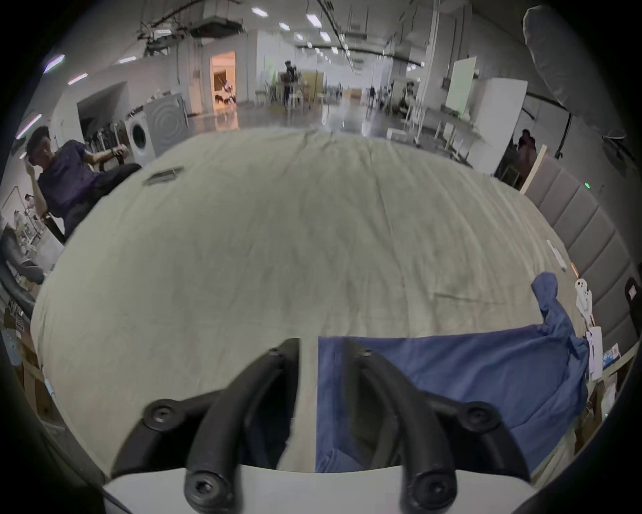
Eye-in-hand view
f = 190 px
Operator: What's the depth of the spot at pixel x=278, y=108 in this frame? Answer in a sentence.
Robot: In this image, the depth of the spot at pixel x=278, y=108 is roughly 398.4 cm.
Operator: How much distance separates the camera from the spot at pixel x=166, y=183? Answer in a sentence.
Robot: The camera depth at the spot at pixel x=166, y=183 is 37.4 cm.
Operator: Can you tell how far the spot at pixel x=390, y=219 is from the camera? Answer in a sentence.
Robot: Measured from the camera, the spot at pixel x=390, y=219 is 31.5 cm away.
